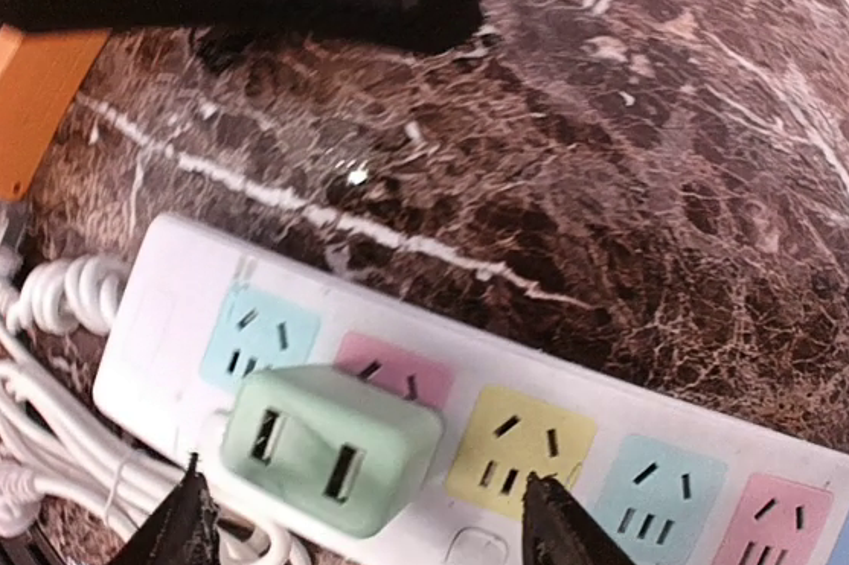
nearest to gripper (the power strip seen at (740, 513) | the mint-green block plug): The mint-green block plug.
